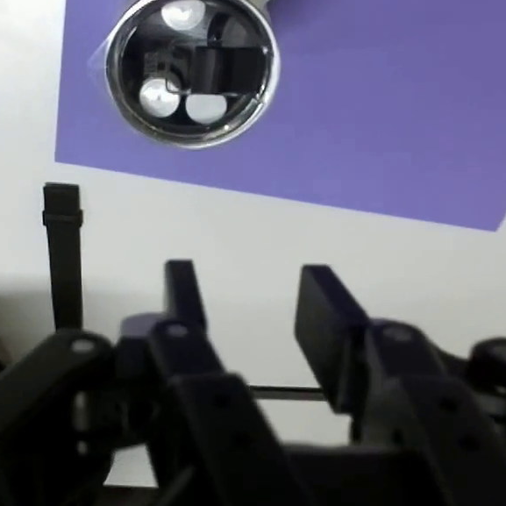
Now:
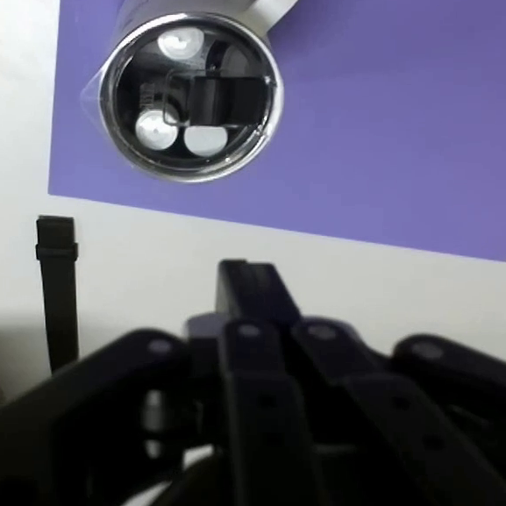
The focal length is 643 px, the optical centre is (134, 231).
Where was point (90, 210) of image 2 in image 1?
[95, 177]
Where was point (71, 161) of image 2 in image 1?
[78, 128]
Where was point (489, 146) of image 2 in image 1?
[480, 117]
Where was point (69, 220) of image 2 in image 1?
[75, 187]
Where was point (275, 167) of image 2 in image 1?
[273, 137]
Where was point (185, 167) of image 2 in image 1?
[186, 133]
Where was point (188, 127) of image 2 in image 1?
[190, 95]
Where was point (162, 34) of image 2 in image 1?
[165, 5]
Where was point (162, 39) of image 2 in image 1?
[165, 10]
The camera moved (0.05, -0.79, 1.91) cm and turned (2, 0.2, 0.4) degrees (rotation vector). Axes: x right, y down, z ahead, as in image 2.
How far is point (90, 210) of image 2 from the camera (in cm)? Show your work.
Match in image 1: (95, 177)
Lens distortion: small
With the camera's turn undone = (95, 177) rotated by (-2, -0.2, -0.4) degrees = (93, 200)
Parallax in y = 200 − 210 = -10 px
Pixels from centre = 200 − 231 = -31 px
Depth = (focal length × move down − pixels from centre × move ahead) ÷ parallax = (643 × (-0.79) − (-31) × 1.91) ÷ (-10) = (-507.97 − (-59.21)) ÷ (-10) = -448.76 ÷ (-10) = 44.9 cm
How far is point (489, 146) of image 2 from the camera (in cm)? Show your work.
Match in image 1: (480, 117)
Lens distortion: small
With the camera's turn undone = (480, 117) rotated by (-2, -0.2, -0.4) degrees = (474, 138)
Parallax in x = 474 − 489 = -15 px
Pixels from centre = 474 − 134 = 340 px
Depth = (focal length × move right − pixels from centre × move ahead) ÷ parallax = (643 × 0.05 − 340 × 1.91) ÷ (-15) = (32.15 − 649.4) ÷ (-15) = -617.25 ÷ (-15) = 41.1 cm
